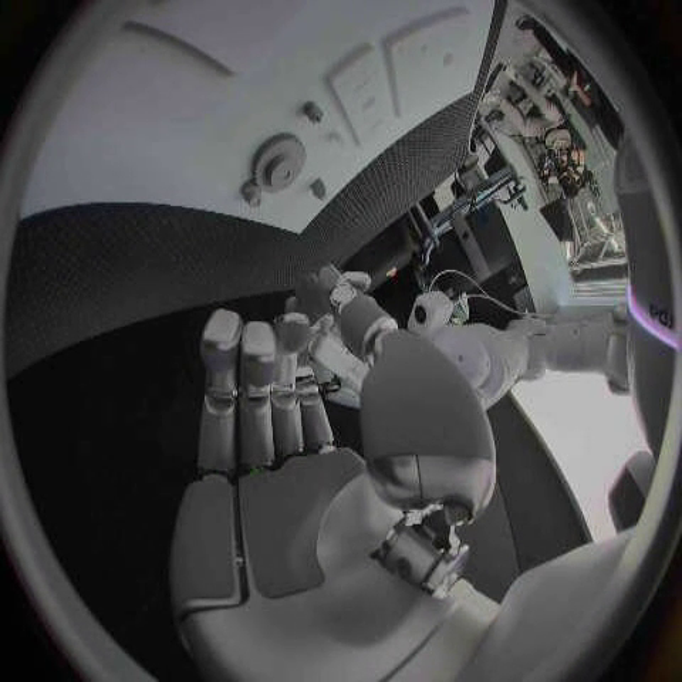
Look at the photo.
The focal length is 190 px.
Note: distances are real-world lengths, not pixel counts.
Q: how far away is point (x=463, y=247) from point (x=316, y=144)
A: ~110.3 centimeters
Q: quick q: point (x=371, y=171) under 10 centimeters from the cam? Reply YES or NO.
A: NO
Q: How do point (x=301, y=159) and point (x=274, y=205) compare, which is closer to the camera?
A: point (x=301, y=159)
Q: Which one is farther, camera-wise: point (x=252, y=249) or point (x=463, y=247)?
A: point (x=463, y=247)
Q: Which of the two, point (x=354, y=174) or point (x=316, y=144), is further from the camera?
A: point (x=354, y=174)
Q: How far is it from point (x=371, y=171) over to point (x=354, y=174)?
A: ~4.3 centimeters
